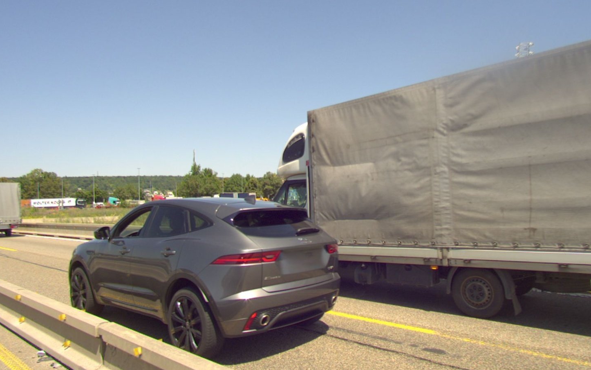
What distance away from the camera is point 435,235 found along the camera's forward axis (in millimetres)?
5433

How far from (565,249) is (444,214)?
56.2 inches

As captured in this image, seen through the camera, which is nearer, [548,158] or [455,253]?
[548,158]

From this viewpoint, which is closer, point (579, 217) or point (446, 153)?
point (579, 217)

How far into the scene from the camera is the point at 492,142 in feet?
16.6

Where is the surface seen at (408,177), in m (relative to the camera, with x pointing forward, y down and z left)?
(5.75, -0.10, -1.61)

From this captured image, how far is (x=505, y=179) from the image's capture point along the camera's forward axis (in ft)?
16.3

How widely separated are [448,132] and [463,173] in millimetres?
566

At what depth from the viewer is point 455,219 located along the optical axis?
532 centimetres

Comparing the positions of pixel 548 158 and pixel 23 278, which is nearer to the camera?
pixel 548 158

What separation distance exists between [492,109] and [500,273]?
202cm

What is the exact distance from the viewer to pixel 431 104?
5.54 meters

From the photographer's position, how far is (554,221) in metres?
4.63

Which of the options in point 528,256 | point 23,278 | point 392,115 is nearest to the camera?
point 528,256

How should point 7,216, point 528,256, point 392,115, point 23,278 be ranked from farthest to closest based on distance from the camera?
point 7,216 → point 23,278 → point 392,115 → point 528,256

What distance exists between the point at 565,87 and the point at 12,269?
12.7 metres

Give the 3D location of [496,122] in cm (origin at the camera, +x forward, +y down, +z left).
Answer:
(501, -75, -249)

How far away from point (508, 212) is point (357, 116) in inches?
101

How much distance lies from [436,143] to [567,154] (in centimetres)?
153

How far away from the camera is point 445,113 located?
5446 millimetres

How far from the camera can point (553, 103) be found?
15.4 feet

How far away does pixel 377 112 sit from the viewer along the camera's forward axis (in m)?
6.18

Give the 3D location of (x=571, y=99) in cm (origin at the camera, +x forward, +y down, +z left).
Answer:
(456, -93, -311)
